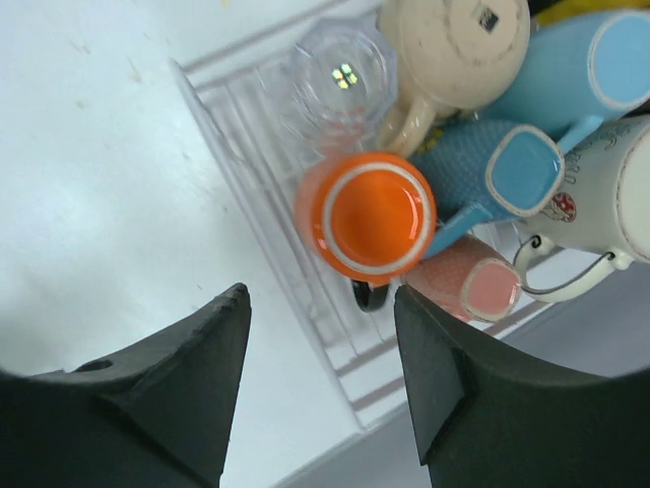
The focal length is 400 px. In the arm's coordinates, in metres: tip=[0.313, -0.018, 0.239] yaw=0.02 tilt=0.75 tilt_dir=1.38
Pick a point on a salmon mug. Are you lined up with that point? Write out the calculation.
Salmon mug: at (468, 279)
Spot straight below the gripper: (279, 229)
Error right in the image ≈ 0.114 m
Error up in the image ≈ -0.020 m
Image right, in the arm's axes = (cos(yaw), sin(yaw)) = (cos(0.02), sin(0.02)) = (1.000, 0.020)
Image up, in the arm's axes = (-sin(yaw), cos(yaw)) = (-0.020, 1.000)
Move = error right × image right + error up × image up = 0.114 × (1.000, 0.020) + (-0.020) × (-0.020, 1.000) = (0.114, -0.018) m
Target = tip + move = (0.313, -0.018) + (0.114, -0.018) = (0.427, -0.036) m
Distance to move = √(0.114² + (-0.018)²) = 0.115 m
Lined up (within 0.02 m)? 0.115 ≥ 0.02, so no
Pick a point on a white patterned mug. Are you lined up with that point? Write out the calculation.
White patterned mug: at (596, 214)
Spot straight below the gripper: (279, 229)
Error right in the image ≈ 0.199 m
Error up in the image ≈ 0.022 m
Image right, in the arm's axes = (cos(yaw), sin(yaw)) = (cos(0.02), sin(0.02)) = (1.000, 0.020)
Image up, in the arm's axes = (-sin(yaw), cos(yaw)) = (-0.020, 1.000)
Move = error right × image right + error up × image up = 0.199 × (1.000, 0.020) + 0.022 × (-0.020, 1.000) = (0.199, 0.026) m
Target = tip + move = (0.313, -0.018) + (0.199, 0.026) = (0.512, 0.008) m
Distance to move = √(0.199² + 0.026²) = 0.201 m
Lined up (within 0.02 m)? 0.201 ≥ 0.02, so no
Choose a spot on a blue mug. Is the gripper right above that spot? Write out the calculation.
Blue mug: at (583, 76)
Spot straight below the gripper: (279, 229)
Error right in the image ≈ 0.175 m
Error up in the image ≈ 0.107 m
Image right, in the arm's axes = (cos(yaw), sin(yaw)) = (cos(0.02), sin(0.02)) = (1.000, 0.020)
Image up, in the arm's axes = (-sin(yaw), cos(yaw)) = (-0.020, 1.000)
Move = error right × image right + error up × image up = 0.175 × (1.000, 0.020) + 0.107 × (-0.020, 1.000) = (0.173, 0.111) m
Target = tip + move = (0.313, -0.018) + (0.173, 0.111) = (0.486, 0.093) m
Distance to move = √(0.173² + 0.111²) = 0.206 m
Lined up (within 0.02 m)? 0.206 ≥ 0.02, so no
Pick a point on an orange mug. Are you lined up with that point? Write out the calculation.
Orange mug: at (364, 207)
Spot straight below the gripper: (279, 229)
Error right in the image ≈ 0.044 m
Error up in the image ≈ 0.026 m
Image right, in the arm's axes = (cos(yaw), sin(yaw)) = (cos(0.02), sin(0.02)) = (1.000, 0.020)
Image up, in the arm's axes = (-sin(yaw), cos(yaw)) = (-0.020, 1.000)
Move = error right × image right + error up × image up = 0.044 × (1.000, 0.020) + 0.026 × (-0.020, 1.000) = (0.043, 0.027) m
Target = tip + move = (0.313, -0.018) + (0.043, 0.027) = (0.356, 0.009) m
Distance to move = √(0.043² + 0.027²) = 0.051 m
Lined up (within 0.02 m)? 0.051 ≥ 0.02, so no
